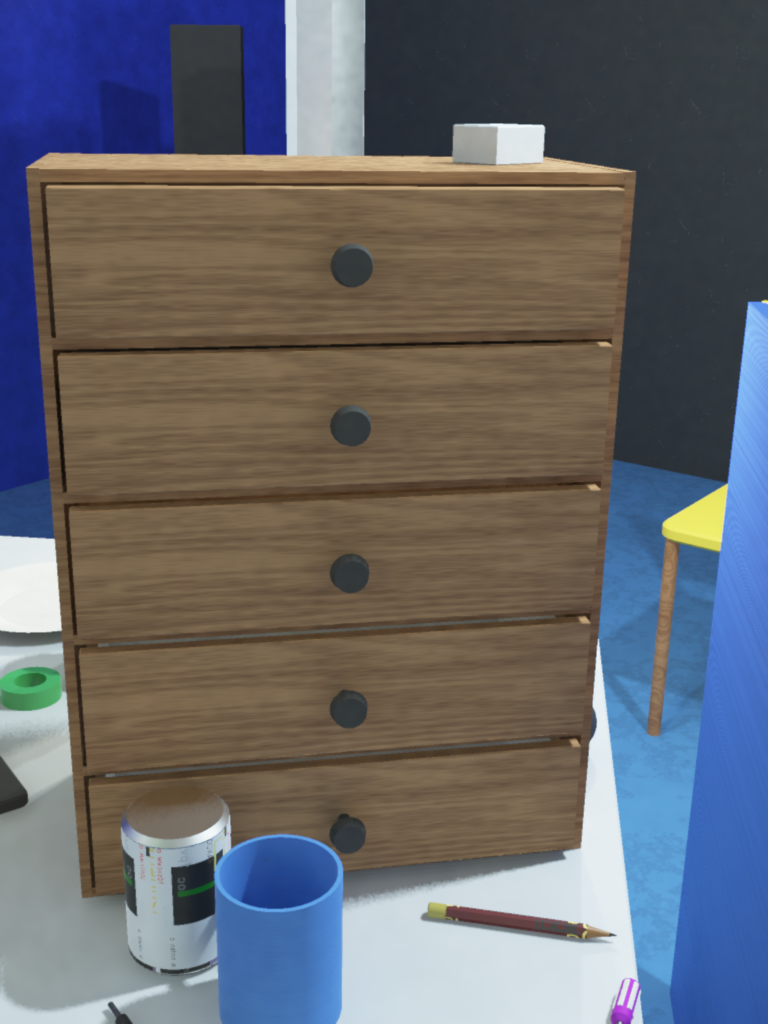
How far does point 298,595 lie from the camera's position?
2.803 ft

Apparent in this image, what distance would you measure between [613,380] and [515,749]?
0.293 metres

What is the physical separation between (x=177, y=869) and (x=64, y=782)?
0.988 feet

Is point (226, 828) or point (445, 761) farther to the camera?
point (445, 761)

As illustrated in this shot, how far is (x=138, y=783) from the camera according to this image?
0.879m

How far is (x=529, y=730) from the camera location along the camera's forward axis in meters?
0.926

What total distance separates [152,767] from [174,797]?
40 mm

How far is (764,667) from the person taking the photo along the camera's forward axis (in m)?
1.250

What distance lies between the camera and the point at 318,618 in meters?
0.863

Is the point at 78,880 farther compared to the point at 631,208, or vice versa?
the point at 78,880

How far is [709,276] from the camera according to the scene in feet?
13.232

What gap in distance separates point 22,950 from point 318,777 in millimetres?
241

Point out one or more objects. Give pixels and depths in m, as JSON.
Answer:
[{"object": "pencil", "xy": [515, 921], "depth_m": 0.884}]

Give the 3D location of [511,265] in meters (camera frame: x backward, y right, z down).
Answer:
(-0.806, 0.085, -0.164)

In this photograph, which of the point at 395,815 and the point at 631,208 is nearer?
the point at 631,208

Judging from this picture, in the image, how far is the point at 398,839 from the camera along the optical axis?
936mm

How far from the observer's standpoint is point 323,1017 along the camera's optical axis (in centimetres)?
77.8

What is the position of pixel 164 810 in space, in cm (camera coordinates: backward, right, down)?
(-83.2, -15.1, 20.6)
